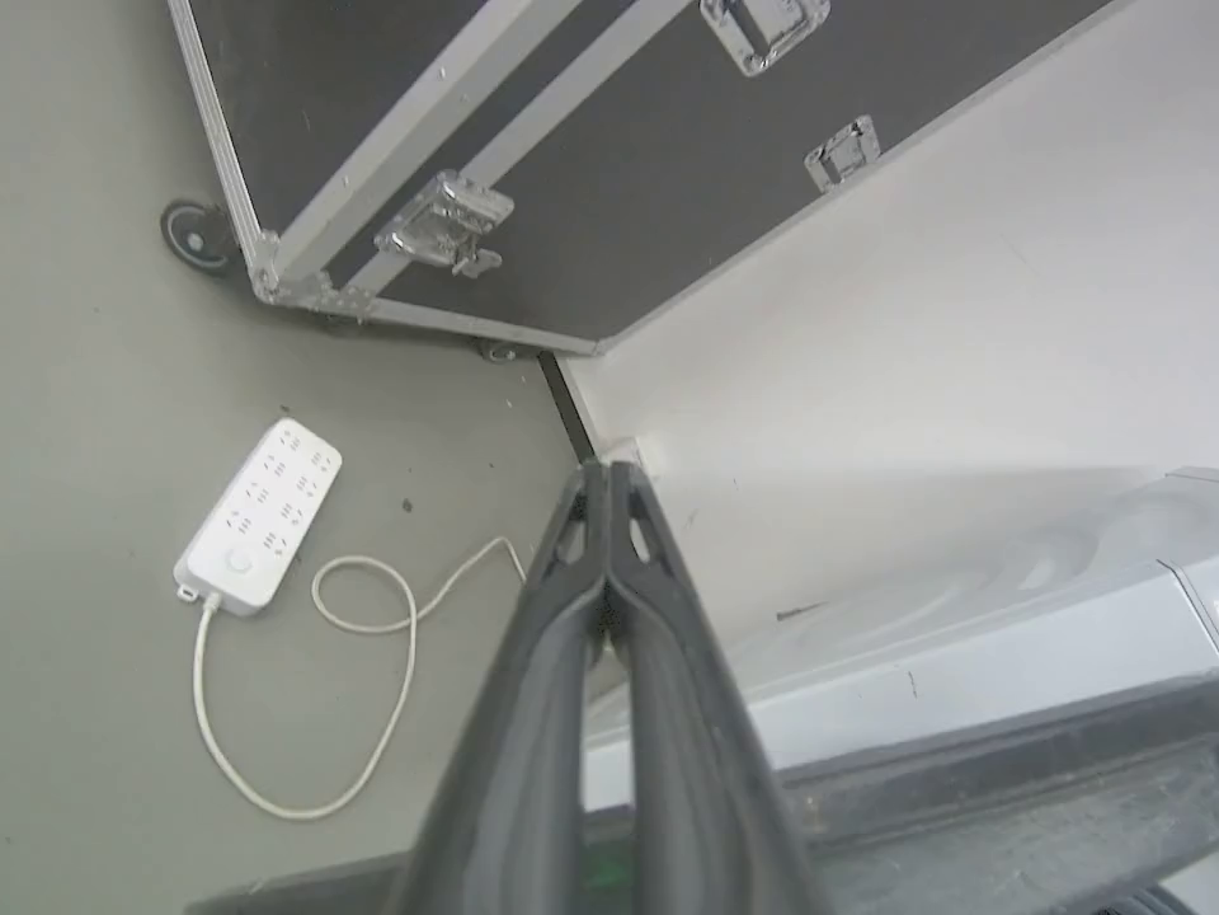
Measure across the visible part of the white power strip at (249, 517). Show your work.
Physical span: about 9.8 cm
Endpoints: (221, 498), (297, 549)
Span in pixels = sqrt((297 - 221)^2 + (549 - 498)^2) = 92 px
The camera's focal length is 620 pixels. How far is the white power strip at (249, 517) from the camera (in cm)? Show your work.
Distance from the camera = focal length * physical span / span in pixels = 620 * 9.8 / 92 = 66.0 cm
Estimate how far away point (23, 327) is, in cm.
61.6
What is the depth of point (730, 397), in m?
1.22
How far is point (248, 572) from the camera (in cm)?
65.2
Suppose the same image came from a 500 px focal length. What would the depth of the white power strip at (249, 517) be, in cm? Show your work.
Distance from the camera = focal length * physical span / span in pixels = 500 * 9.8 / 92 = 53.3 cm
